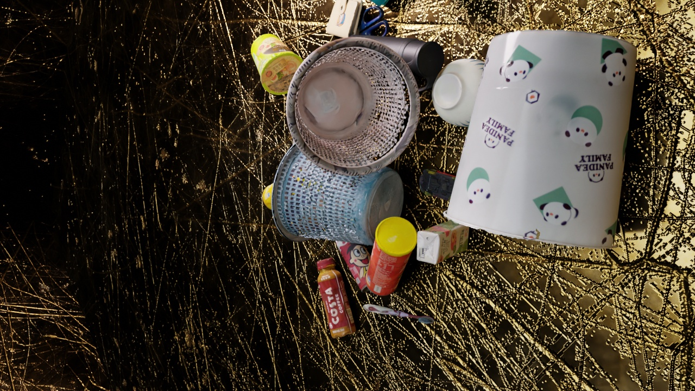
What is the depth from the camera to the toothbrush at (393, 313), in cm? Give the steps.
Edge pixels: (362, 306), (433, 321)
Physical size across the line of sight ≈ 15.0 cm
Size in pixels = √((433 - 362)² + (321 - 306)²) = 73 px
Focal length ≈ 500 px
Distance from the camera = focal length × physical size / size in pixels = 500 × 15.0 / 73 = 102.7 cm
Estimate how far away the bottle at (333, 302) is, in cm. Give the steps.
Edge pixels: (325, 258), (345, 335)
Physical size across the line of sight ≈ 18.0 cm
Size in pixels = √((345 - 325)² + (335 - 258)²) = 80 px
Distance from the camera = focal length × physical size / size in pixels = 500 × 18.0 / 80 = 112.5 cm
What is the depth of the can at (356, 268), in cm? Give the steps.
Edge pixels: (341, 241), (366, 291)
Physical size across the line of sight ≈ 12.0 cm
Size in pixels = √((366 - 341)² + (291 - 241)²) = 56 px
Distance from the camera = focal length × physical size / size in pixels = 500 × 12.0 / 56 = 107.1 cm
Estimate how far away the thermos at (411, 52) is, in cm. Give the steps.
Edge pixels: (353, 35), (422, 91)
Physical size across the line of sight ≈ 16.4 cm
Size in pixels = √((422 - 353)² + (91 - 35)²) = 89 px
Distance from the camera = focal length × physical size / size in pixels = 500 × 16.4 / 89 = 92.1 cm
